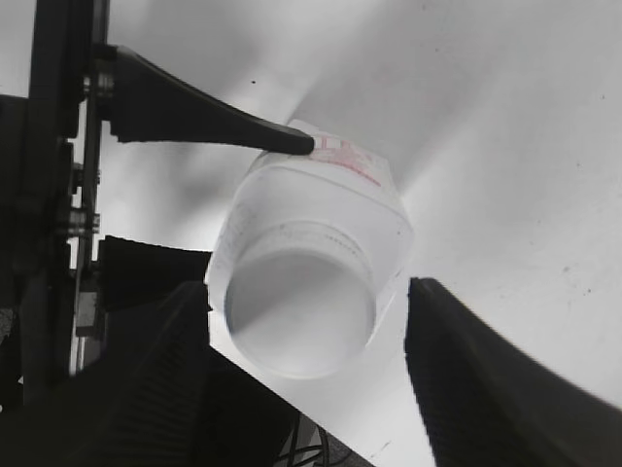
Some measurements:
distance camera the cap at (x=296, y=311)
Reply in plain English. Roughly 117mm from the viewpoint.
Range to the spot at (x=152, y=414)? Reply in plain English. Its depth is about 82mm.
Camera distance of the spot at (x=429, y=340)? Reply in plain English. I'd estimate 102mm.
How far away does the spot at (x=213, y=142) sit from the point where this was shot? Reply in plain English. The depth is 153mm.
